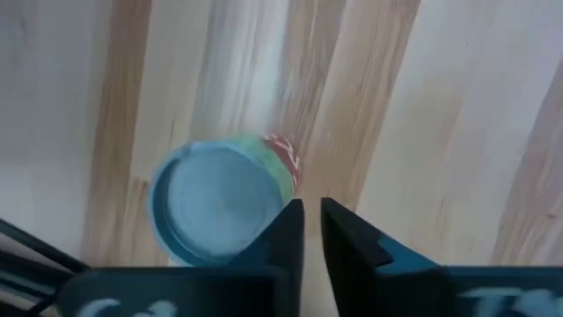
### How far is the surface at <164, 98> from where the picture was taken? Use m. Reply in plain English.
The image puts the surface at <164, 98> at a depth of 0.20 meters.

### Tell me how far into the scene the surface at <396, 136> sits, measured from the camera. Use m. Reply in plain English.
The surface at <396, 136> appears at a camera distance of 0.19 meters.

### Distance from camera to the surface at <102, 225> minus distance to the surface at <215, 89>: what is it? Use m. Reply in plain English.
From the camera, the surface at <102, 225> is more distant than the surface at <215, 89> by 0.03 meters.

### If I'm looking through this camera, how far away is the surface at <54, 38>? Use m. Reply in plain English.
In camera coordinates, the surface at <54, 38> has a depth of 0.21 meters.

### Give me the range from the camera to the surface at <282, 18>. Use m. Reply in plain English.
Looking through the camera, the surface at <282, 18> is about 0.18 meters away.

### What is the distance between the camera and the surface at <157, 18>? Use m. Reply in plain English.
From the lens, the surface at <157, 18> is about 0.20 meters away.

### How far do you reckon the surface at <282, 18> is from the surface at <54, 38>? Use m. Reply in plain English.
Measured point to point, the surface at <282, 18> and the surface at <54, 38> are 0.17 meters apart.

